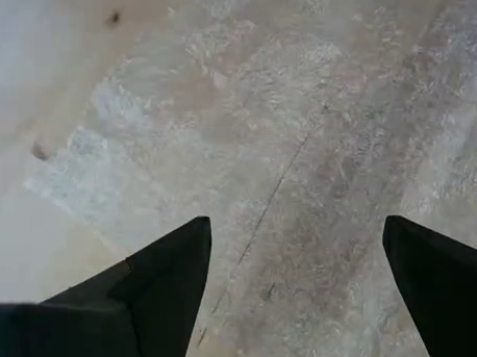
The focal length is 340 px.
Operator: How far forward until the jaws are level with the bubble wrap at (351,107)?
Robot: 9.8cm
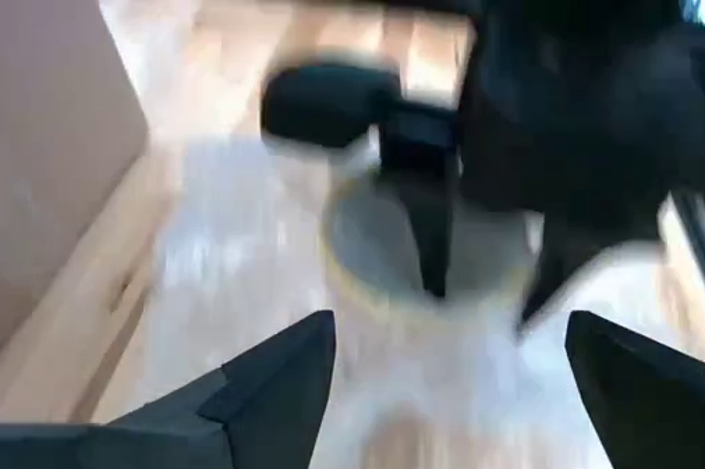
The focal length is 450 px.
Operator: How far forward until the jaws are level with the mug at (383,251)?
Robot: 19.1cm
